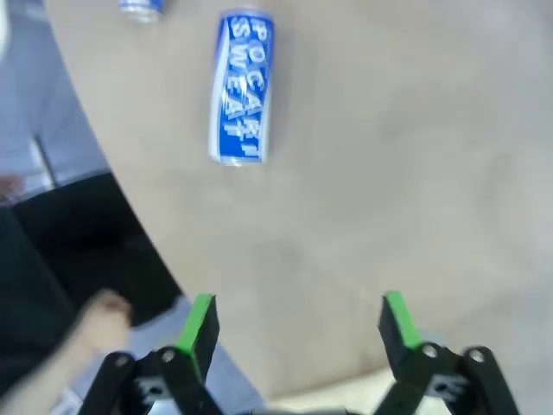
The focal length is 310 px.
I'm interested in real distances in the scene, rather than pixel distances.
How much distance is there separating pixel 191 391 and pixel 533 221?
346 mm

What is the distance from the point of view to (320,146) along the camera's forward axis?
29.0 cm

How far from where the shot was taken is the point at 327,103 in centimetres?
27.9

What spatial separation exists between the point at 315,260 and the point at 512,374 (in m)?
0.322

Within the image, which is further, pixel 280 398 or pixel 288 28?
pixel 280 398

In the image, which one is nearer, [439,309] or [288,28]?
[288,28]

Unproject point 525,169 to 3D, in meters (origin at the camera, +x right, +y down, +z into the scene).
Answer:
(0.253, -0.044, 0.243)

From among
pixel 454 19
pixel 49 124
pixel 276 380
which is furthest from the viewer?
pixel 49 124

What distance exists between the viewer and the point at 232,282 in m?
0.345

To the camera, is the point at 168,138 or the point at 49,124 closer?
the point at 168,138

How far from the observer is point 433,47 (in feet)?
0.792

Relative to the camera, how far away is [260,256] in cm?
33.0

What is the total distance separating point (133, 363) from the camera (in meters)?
0.086

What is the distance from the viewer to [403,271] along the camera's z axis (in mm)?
298

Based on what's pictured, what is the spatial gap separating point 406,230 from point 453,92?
0.468ft

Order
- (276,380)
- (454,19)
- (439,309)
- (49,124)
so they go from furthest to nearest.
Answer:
(49,124) → (276,380) → (439,309) → (454,19)

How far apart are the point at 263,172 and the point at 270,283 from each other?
0.391 feet

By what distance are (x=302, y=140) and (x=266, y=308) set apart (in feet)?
0.614

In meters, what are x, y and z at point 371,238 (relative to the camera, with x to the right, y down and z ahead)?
(0.094, 0.025, 0.298)

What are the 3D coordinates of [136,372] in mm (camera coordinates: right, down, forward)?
(-45, 51, 85)

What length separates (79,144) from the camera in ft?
4.626

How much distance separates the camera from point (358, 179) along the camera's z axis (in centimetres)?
28.9

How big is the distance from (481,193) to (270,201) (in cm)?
21.4
